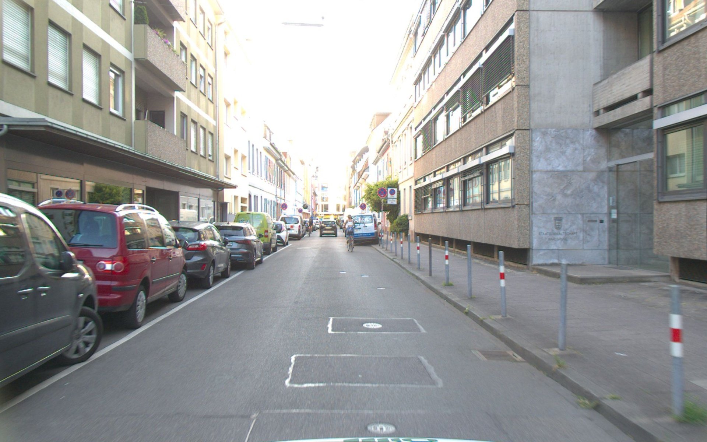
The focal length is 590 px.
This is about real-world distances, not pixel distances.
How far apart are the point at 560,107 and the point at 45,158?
12891 millimetres

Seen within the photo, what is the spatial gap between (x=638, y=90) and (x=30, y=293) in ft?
42.9

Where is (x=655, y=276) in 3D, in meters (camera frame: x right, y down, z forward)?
(6.40, 1.22, 12.87)

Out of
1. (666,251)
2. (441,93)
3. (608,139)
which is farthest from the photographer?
(441,93)

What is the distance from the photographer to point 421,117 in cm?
3387

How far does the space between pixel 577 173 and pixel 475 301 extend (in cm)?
670

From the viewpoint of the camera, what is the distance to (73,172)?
1482 cm

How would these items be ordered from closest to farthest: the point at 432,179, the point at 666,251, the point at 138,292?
the point at 138,292 < the point at 666,251 < the point at 432,179

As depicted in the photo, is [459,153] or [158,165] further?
[459,153]

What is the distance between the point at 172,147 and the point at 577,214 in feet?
47.8

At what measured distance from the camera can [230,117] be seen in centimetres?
3570

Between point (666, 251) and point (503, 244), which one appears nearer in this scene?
point (666, 251)

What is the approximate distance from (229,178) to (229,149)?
1735mm

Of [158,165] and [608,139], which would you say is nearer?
[608,139]

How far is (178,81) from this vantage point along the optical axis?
23252 millimetres

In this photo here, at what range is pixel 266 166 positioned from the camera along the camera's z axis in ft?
189

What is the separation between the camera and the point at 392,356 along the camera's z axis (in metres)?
7.06

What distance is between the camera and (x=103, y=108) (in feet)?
55.4

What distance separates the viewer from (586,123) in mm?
16077

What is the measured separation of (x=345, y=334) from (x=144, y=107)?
18994 mm

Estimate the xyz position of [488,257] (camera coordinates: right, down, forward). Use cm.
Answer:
(449, 133, 2066)

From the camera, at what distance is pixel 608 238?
15.9 metres

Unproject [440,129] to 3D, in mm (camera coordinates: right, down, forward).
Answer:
(3854, -3971, 28127)
